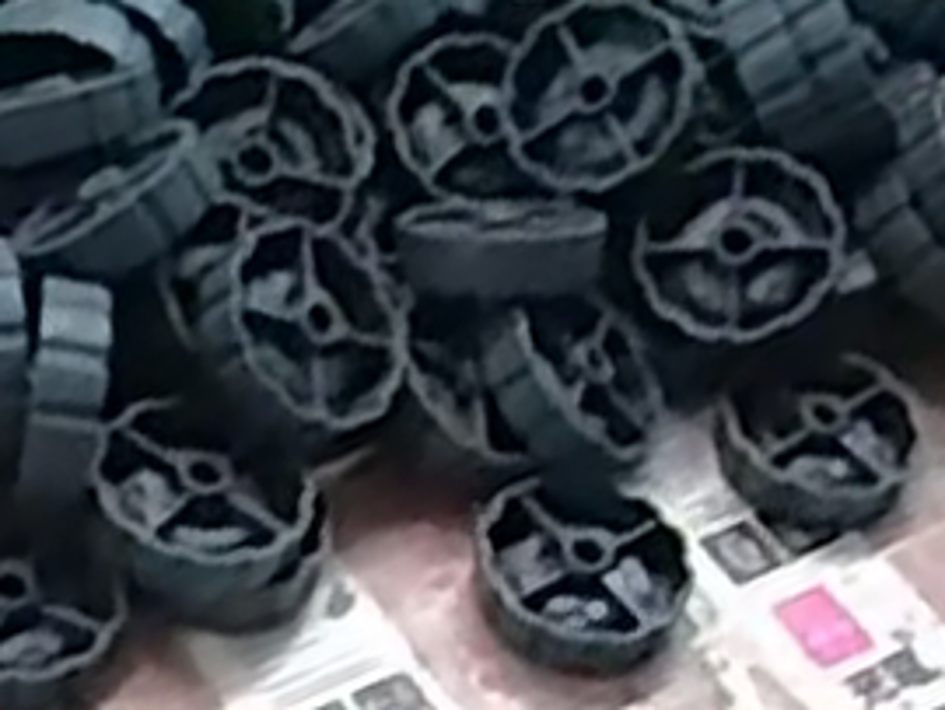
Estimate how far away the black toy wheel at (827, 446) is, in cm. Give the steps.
Endpoints: (714, 446), (918, 446)
Physical size ≈ 4.0 cm
Size in the image = 918 − 714 = 204 px
Focal length ≈ 2510 px
Distance = focal length × physical size ÷ size in the image = 2510 × 4.0 ÷ 204 = 49.2 cm
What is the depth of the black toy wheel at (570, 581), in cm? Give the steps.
Endpoints: (477, 579), (692, 579)
Physical size ≈ 3.9 cm
Size in the image = 692 − 477 = 215 px
Distance = focal length × physical size ÷ size in the image = 2510 × 3.9 ÷ 215 = 45.5 cm
